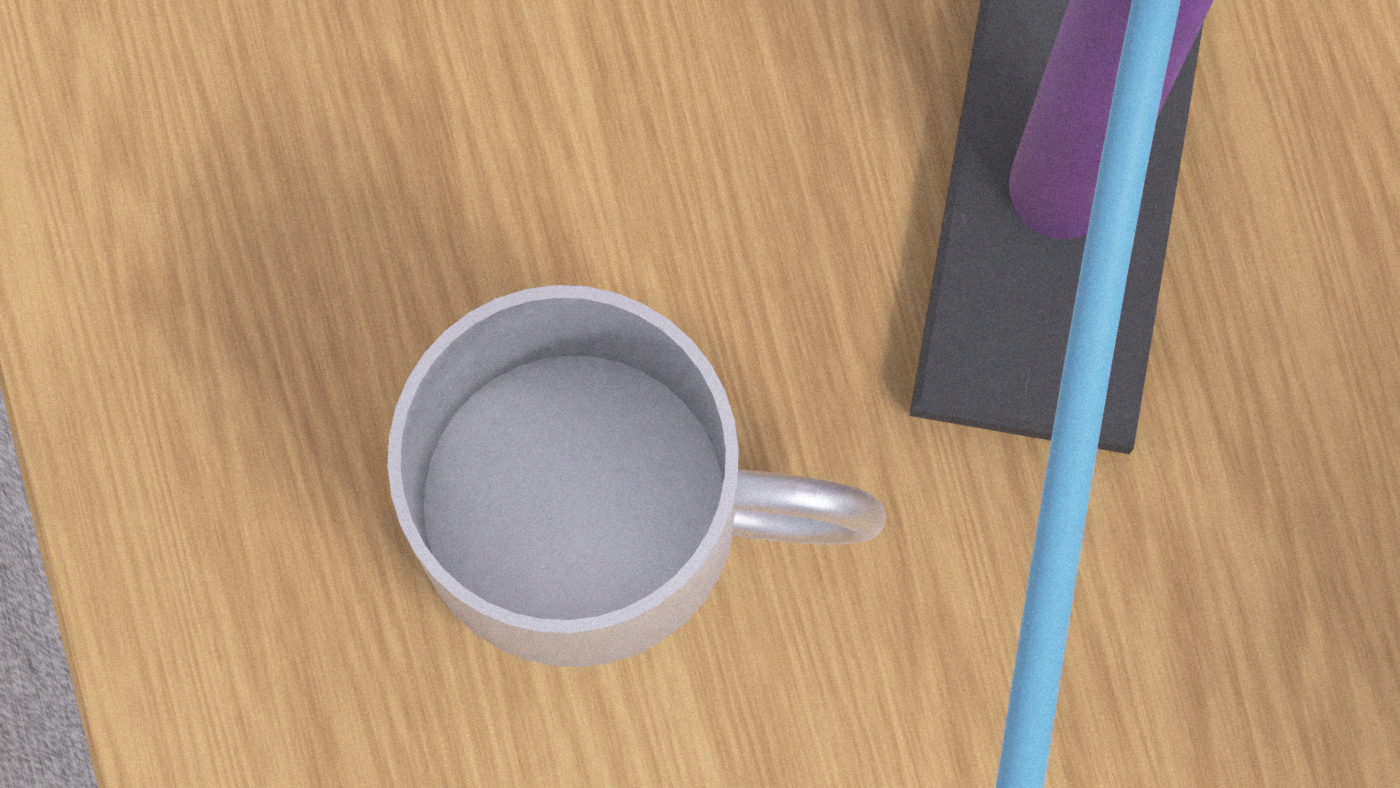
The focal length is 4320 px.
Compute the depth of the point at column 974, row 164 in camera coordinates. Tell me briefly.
110 cm from the camera.
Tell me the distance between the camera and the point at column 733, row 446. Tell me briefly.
Roughly 101 cm.
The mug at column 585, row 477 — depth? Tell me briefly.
Somewhere near 110 cm.
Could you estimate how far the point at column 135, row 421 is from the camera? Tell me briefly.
About 110 cm from the camera.
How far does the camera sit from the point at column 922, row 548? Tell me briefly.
Somewhere near 110 cm.
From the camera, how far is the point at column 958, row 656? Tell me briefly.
109 cm or so.
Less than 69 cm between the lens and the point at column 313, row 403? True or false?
False
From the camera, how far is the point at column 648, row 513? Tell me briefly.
Close to 110 cm.
